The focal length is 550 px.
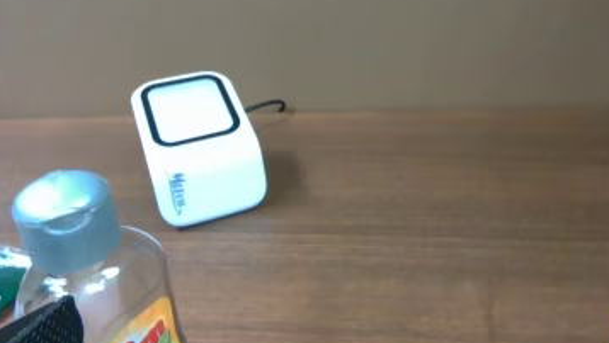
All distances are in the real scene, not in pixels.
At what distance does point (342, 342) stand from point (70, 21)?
0.483m

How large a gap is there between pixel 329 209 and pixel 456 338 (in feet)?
0.537

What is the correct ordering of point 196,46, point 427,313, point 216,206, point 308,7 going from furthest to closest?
point 196,46 > point 308,7 > point 216,206 > point 427,313

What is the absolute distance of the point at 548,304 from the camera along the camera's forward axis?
0.347 m

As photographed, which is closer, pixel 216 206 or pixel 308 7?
pixel 216 206

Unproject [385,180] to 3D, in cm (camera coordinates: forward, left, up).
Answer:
(49.5, -7.4, -0.8)

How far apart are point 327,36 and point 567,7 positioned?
252 millimetres

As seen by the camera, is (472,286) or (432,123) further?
(432,123)

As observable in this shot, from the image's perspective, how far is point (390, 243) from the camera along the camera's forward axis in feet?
1.371

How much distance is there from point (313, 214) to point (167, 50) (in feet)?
0.948

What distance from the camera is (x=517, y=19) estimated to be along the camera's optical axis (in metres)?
0.550

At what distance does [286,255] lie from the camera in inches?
16.47

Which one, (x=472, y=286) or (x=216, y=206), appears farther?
(x=216, y=206)

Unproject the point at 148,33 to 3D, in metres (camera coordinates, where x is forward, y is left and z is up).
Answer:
(0.617, 0.172, 0.155)

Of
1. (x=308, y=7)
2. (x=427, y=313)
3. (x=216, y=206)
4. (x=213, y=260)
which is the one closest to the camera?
(x=427, y=313)

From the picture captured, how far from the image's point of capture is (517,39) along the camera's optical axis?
0.562m

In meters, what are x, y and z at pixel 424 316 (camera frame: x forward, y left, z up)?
(0.352, -0.077, -0.092)

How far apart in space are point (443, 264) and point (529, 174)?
0.151 metres

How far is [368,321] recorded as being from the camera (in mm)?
353

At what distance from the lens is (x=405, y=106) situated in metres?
0.620

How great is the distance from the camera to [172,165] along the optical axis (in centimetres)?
44.0

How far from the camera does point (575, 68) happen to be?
22.39 inches

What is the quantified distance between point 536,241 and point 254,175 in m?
0.227
